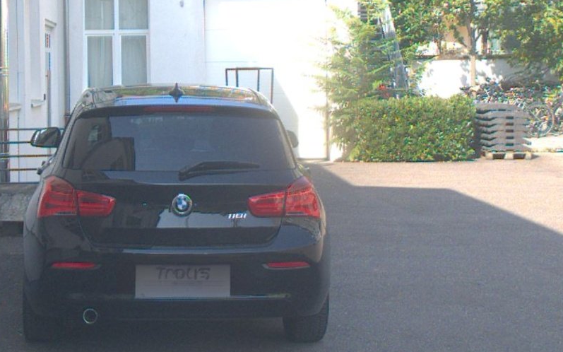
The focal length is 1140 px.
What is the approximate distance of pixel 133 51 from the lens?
22.4 metres

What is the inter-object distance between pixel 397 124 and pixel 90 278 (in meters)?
14.9

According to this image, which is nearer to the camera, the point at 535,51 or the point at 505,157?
the point at 505,157

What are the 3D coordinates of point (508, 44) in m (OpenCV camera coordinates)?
(6.17, -3.41, 31.46)

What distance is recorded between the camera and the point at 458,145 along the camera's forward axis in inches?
805

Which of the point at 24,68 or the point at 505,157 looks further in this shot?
the point at 505,157

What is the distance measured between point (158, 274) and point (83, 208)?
51 cm

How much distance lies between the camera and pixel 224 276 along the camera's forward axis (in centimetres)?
604

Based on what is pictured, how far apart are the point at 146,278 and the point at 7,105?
771cm

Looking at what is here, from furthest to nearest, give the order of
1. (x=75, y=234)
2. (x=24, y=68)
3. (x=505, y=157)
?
(x=505, y=157) → (x=24, y=68) → (x=75, y=234)

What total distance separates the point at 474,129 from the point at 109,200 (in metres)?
15.4

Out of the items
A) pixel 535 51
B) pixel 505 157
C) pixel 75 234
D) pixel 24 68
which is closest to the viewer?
pixel 75 234

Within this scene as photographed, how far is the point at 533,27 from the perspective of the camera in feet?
98.5

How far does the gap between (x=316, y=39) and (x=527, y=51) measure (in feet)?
34.2

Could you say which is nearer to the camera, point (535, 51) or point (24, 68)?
point (24, 68)

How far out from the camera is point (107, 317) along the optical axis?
5.97 meters

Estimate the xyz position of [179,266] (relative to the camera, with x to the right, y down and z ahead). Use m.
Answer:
(-0.53, 0.44, 5.95)

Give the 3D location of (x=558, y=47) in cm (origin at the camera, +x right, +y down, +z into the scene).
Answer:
(716, -319, 3015)

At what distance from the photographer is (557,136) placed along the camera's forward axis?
81.2ft

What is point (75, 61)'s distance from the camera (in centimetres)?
2164

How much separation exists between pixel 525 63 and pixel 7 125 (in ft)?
76.7

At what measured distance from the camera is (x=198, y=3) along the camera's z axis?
71.5 ft

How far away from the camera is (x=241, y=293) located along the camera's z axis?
600cm
